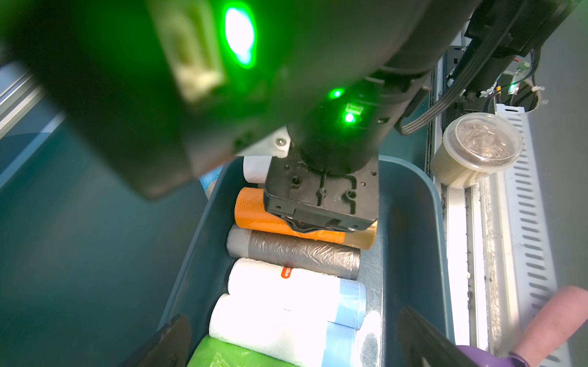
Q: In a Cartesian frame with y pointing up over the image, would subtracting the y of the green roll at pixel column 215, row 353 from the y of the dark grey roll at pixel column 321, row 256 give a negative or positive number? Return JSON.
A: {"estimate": "positive"}
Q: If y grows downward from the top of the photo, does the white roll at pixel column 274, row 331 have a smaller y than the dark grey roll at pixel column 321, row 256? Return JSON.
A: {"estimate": "no"}
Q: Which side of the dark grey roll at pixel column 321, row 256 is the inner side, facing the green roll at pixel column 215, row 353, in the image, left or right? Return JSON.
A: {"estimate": "left"}
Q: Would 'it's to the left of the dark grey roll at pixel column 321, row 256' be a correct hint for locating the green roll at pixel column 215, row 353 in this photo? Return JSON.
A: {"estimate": "yes"}
